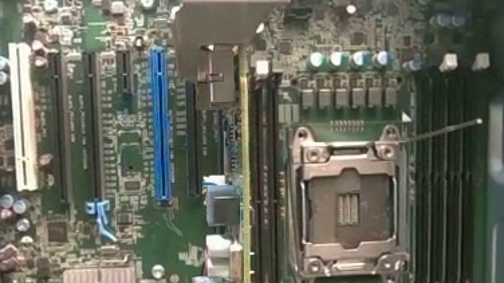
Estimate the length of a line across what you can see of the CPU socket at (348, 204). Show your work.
Real size ≈ 8.3 cm
Edge pixels: (348, 142), (348, 275)
Size in the image = 275 - 142 = 133 px
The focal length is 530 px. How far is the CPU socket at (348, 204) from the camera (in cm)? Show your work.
Distance from the camera = focal length × real size / size in the image = 530 × 8.3 / 133 = 33.1 cm
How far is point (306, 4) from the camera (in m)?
0.320
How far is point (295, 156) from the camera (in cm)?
32.7
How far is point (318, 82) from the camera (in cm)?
32.4
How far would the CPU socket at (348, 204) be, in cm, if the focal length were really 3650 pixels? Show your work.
Distance from the camera = focal length × real size / size in the image = 3650 × 8.3 / 133 = 227.8 cm
